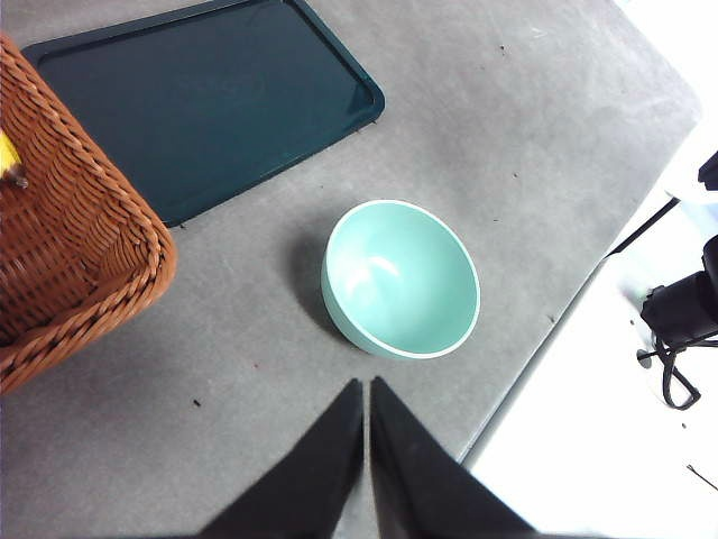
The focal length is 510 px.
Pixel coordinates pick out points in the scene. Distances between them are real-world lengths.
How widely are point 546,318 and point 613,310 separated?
94 millimetres

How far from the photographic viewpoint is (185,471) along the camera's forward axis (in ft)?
0.971

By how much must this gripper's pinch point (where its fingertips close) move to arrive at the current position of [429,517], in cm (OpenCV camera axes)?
(0.7, 0.4, -5.4)

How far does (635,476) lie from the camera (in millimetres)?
437

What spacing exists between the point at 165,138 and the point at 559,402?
1.248 ft

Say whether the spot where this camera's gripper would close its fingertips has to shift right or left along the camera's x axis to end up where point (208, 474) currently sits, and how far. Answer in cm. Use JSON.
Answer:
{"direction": "left", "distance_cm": 9.4}

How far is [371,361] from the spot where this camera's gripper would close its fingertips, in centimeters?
25.8

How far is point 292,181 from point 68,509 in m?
0.264

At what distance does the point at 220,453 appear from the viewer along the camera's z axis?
1.009ft

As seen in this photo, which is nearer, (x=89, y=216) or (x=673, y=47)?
(x=89, y=216)

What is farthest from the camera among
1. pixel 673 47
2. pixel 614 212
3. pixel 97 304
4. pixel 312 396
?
pixel 673 47

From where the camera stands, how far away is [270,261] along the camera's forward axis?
0.375 m

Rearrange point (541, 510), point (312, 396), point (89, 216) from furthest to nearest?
1. point (541, 510)
2. point (312, 396)
3. point (89, 216)

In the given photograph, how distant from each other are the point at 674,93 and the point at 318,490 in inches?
35.82

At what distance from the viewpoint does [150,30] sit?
1.357 feet

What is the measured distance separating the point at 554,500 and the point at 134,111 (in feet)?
1.411

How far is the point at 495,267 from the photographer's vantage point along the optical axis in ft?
1.542

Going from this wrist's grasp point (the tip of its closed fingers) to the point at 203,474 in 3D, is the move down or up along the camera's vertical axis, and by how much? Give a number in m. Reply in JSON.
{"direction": "down", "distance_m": 0.090}

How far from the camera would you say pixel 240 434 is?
317 millimetres

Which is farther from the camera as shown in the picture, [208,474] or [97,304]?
[208,474]

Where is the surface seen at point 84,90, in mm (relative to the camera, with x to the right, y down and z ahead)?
(-202, -128, 365)

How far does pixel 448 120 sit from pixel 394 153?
9.1cm

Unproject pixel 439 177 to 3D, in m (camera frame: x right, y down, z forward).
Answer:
(0.069, -0.088, 0.488)

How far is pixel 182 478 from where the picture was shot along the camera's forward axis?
11.55 inches

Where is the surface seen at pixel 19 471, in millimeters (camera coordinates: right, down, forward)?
(-180, 104, 263)

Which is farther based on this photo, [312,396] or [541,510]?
[541,510]

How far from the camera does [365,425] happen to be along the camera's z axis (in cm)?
28.7
